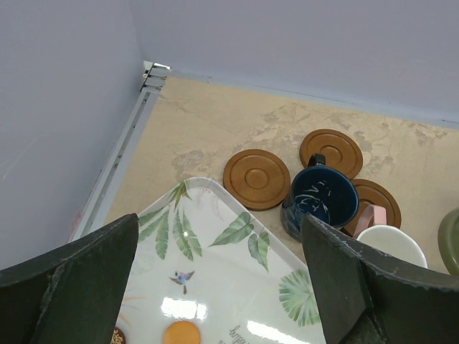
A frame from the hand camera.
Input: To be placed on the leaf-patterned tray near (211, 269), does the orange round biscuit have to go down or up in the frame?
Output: up
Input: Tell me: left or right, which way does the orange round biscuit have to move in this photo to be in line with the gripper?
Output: right
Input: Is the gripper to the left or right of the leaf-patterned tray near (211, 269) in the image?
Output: right
